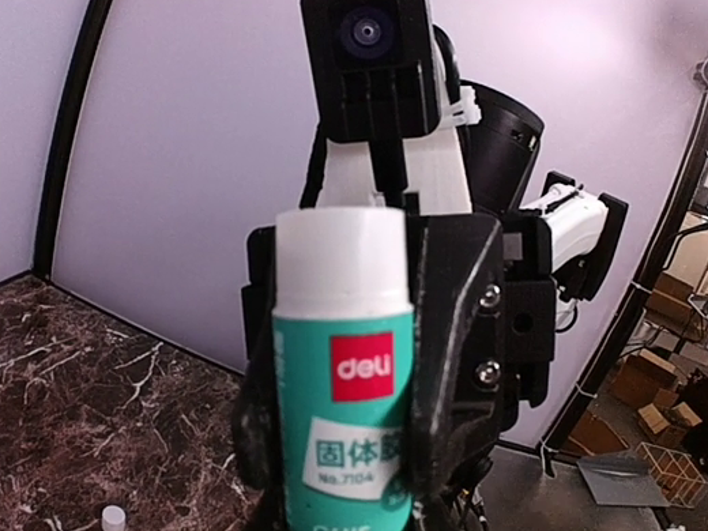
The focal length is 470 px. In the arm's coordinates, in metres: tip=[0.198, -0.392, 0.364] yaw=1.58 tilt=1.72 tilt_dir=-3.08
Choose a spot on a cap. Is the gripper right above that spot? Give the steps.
Cap: at (342, 256)
Where the gripper would land: (349, 493)
Offset right in the picture ~ -0.020 m
Offset up in the picture ~ -0.012 m, ignoring height (the point only appears above the landing spot because of the viewpoint)
Picture right, in the arm's axes = (cos(yaw), sin(yaw)) = (cos(1.58), sin(1.58)) = (-0.009, 1.000)
Picture up, in the arm's axes = (-sin(yaw), cos(yaw)) = (-1.000, -0.009)
Move = offset right * picture right + offset up * picture up = -0.020 * (-0.009, 1.000) + (-0.012) * (-1.000, -0.009) = (0.012, -0.020) m
Goal = tip + move = (0.198, -0.392) + (0.012, -0.020) = (0.210, -0.412) m
Length of the move = sqrt(0.012**2 + (-0.020)**2) = 0.023 m
Lined up (within 0.02 m)? 0.023 >= 0.02, so no
